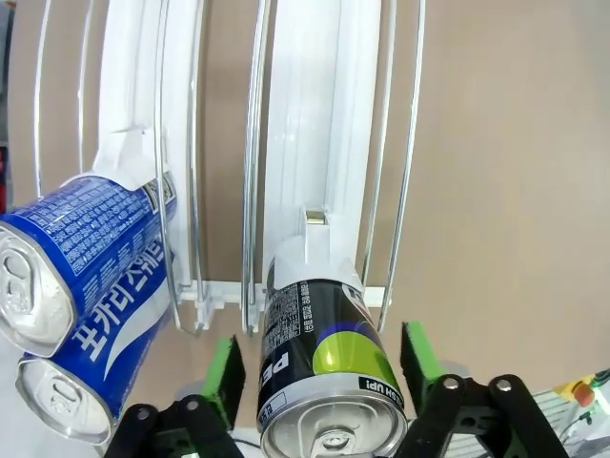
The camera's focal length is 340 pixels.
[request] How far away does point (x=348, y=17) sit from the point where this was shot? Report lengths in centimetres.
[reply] About 18 cm
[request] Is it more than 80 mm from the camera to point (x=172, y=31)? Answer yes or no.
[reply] Yes
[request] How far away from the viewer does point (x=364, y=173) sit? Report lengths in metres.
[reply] About 0.22 m
